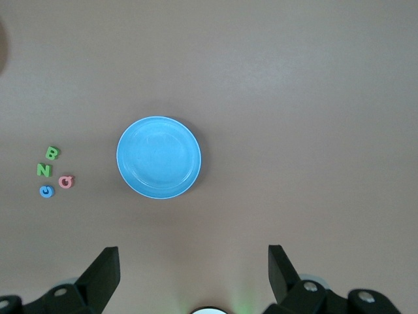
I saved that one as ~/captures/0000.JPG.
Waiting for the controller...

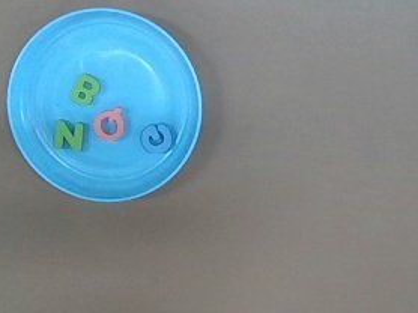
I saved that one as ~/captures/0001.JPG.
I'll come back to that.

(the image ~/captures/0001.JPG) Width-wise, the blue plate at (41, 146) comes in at 19.7 centimeters.
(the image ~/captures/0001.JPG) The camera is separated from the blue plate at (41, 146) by 61.0 centimeters.
